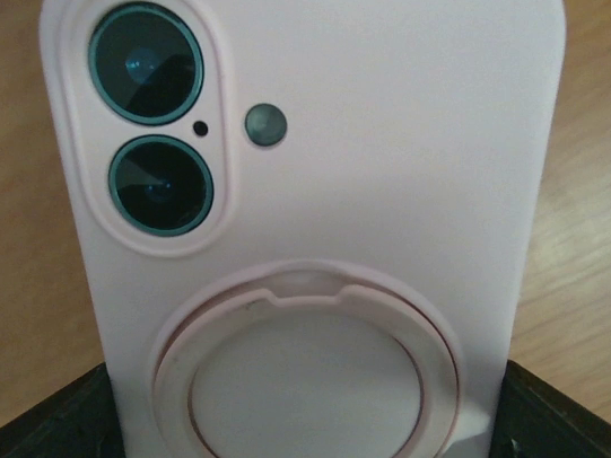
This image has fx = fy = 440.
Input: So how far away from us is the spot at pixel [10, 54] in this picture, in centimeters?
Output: 8.3 centimeters
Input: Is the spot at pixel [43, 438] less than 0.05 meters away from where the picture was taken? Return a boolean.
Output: false
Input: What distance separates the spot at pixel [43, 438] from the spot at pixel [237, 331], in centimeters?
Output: 3.1 centimeters
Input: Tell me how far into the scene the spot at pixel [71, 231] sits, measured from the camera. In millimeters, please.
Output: 93 millimeters
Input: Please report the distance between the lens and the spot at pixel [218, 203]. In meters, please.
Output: 0.066 meters
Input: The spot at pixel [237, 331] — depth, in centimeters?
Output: 7.2 centimeters
